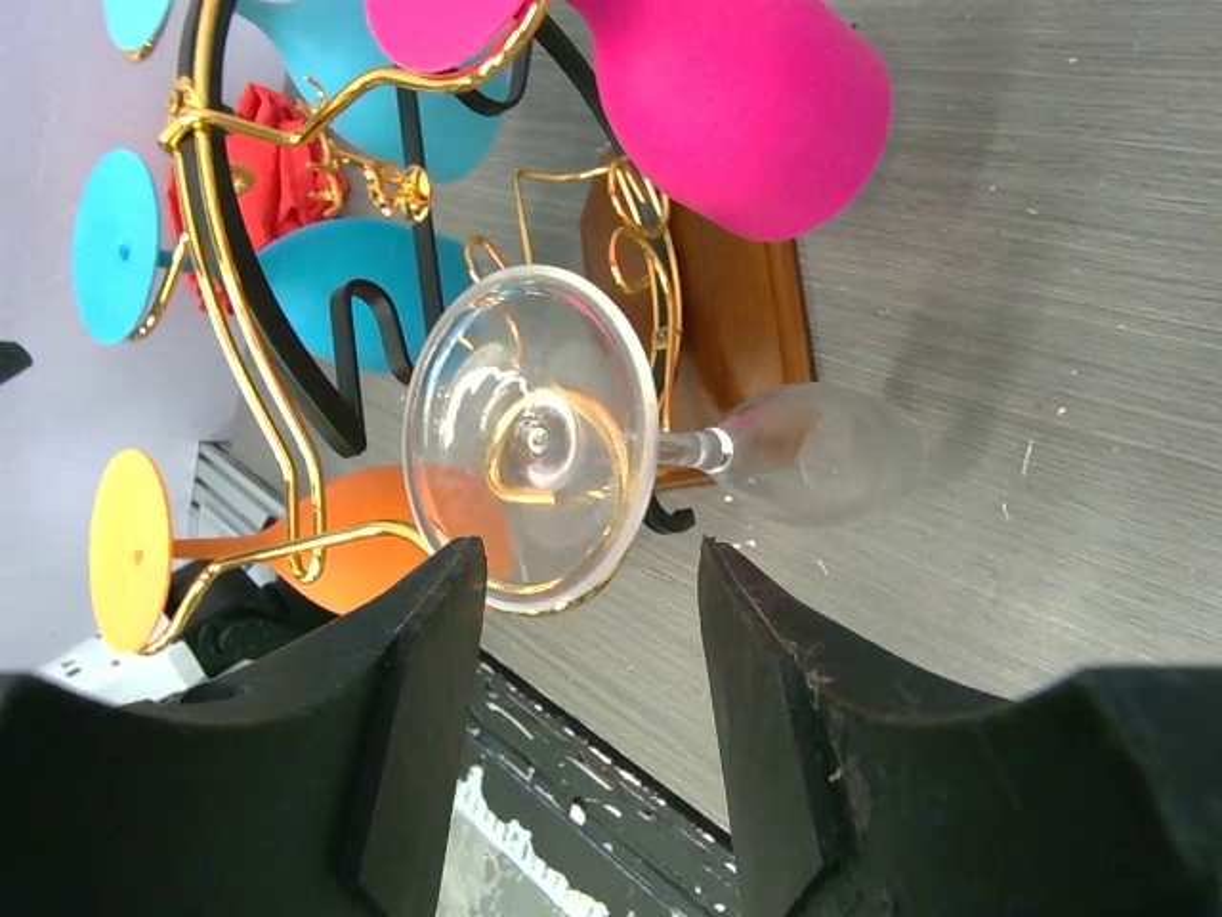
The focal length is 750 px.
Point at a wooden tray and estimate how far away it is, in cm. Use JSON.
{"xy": [745, 304], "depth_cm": 41.0}
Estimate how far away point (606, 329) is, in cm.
13.7
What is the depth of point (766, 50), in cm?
22.4
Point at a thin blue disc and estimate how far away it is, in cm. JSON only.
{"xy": [117, 234], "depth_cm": 29.6}
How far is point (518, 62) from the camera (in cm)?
34.7
